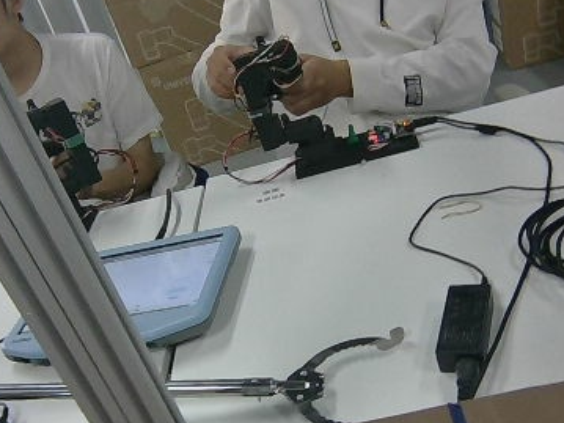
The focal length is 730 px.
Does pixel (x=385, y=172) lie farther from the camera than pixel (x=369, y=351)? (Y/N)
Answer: Y.
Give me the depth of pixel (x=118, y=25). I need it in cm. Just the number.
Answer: 276.1
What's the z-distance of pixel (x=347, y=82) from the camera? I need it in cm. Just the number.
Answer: 131.9
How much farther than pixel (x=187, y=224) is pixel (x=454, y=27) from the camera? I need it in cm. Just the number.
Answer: 29.2
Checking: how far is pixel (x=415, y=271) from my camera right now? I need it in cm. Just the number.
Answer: 86.3
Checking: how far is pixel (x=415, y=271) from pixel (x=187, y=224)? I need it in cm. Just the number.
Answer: 40.7
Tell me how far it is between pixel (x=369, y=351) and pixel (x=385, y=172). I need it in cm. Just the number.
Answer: 38.2
